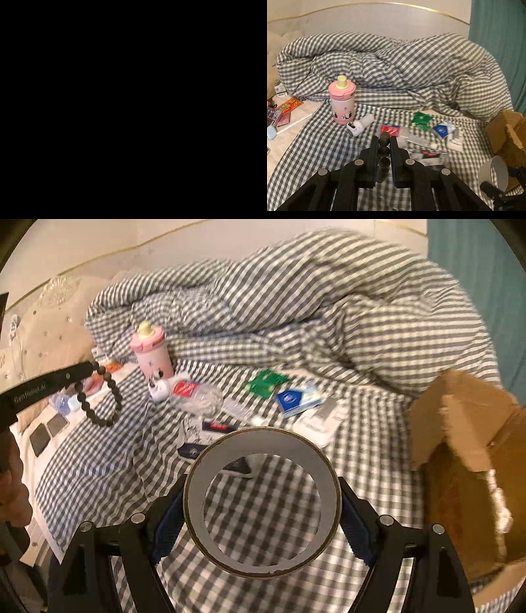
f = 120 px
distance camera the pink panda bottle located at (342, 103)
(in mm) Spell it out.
three hundred eighteen millimetres
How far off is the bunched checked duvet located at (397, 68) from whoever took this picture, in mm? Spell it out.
three hundred eighty-seven millimetres
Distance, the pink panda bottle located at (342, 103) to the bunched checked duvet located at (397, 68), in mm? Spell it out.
two hundred eleven millimetres
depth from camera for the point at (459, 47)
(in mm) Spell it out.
three hundred fifty-three millimetres
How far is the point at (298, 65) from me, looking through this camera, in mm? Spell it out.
three hundred thirty millimetres
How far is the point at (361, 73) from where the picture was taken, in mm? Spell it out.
three hundred ninety-two millimetres
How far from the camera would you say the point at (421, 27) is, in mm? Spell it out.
nine hundred ninety-eight millimetres
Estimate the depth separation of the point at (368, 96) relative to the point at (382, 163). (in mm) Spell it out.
three hundred twenty-one millimetres
